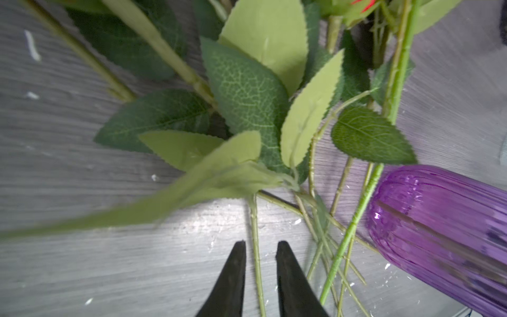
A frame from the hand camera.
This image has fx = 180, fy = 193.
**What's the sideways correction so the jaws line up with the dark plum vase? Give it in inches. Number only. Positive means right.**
6.1

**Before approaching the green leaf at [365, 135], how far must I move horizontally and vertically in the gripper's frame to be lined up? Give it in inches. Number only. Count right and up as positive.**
2.4, 2.0

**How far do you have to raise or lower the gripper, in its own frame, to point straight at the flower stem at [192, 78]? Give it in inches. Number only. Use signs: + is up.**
3.1

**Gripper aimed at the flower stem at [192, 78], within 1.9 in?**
No.

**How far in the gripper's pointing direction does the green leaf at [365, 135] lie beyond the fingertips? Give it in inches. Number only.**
1.2

